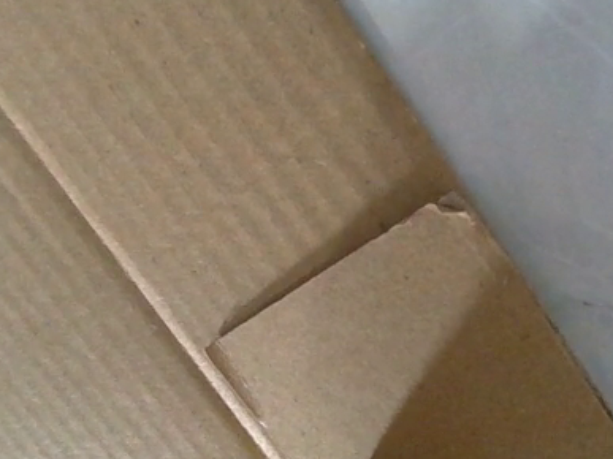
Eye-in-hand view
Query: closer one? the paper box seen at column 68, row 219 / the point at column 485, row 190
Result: the point at column 485, row 190
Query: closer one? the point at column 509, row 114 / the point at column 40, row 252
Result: the point at column 509, row 114
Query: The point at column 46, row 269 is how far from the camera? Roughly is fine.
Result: roughly 4 inches
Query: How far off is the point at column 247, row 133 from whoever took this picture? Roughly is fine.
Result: roughly 3 inches
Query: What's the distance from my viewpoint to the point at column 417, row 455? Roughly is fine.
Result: roughly 3 inches
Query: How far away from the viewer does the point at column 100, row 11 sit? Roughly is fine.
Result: roughly 3 inches
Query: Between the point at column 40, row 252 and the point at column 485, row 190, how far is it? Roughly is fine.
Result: roughly 3 inches
